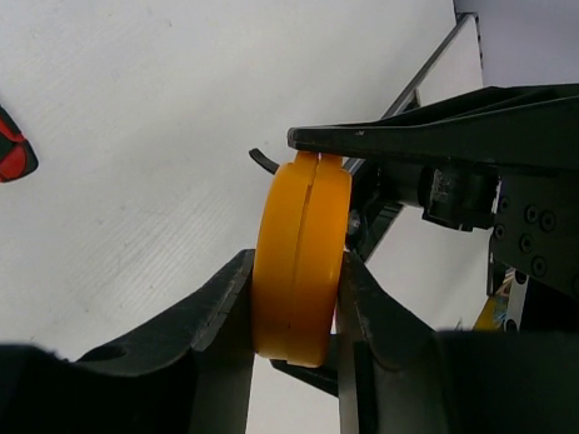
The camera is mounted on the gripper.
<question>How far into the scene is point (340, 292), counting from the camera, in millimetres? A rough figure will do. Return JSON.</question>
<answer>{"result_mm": 118}</answer>
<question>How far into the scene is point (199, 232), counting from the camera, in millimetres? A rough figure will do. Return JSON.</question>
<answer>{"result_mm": 386}</answer>
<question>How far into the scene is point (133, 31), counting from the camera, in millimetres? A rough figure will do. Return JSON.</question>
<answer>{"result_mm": 307}</answer>
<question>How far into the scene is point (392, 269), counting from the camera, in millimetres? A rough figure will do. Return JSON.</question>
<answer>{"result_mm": 655}</answer>
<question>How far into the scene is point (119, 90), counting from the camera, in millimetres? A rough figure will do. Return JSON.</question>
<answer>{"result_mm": 309}</answer>
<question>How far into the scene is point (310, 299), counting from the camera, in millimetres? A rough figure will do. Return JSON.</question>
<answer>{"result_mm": 122}</answer>
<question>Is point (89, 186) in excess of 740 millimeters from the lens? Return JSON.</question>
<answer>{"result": false}</answer>
